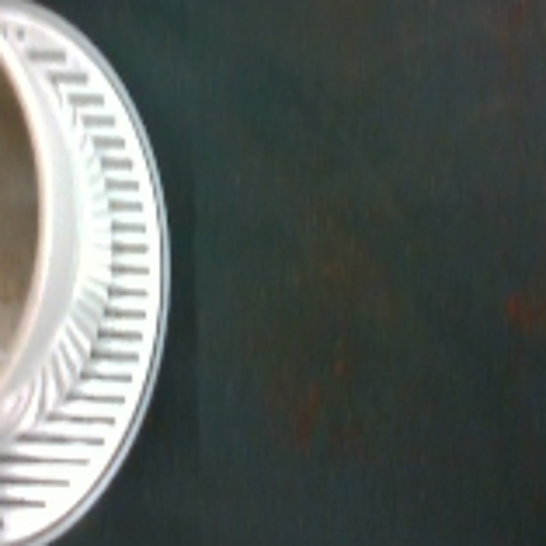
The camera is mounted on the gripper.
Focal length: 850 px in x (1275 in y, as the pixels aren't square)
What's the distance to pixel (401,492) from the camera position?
About 14.4 inches.

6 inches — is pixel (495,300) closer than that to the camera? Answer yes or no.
No.

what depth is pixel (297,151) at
About 14.7 inches.

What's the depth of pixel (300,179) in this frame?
About 14.6 inches.

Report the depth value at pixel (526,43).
About 14.8 inches.

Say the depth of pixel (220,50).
About 14.7 inches.

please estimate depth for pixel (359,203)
About 14.6 inches.

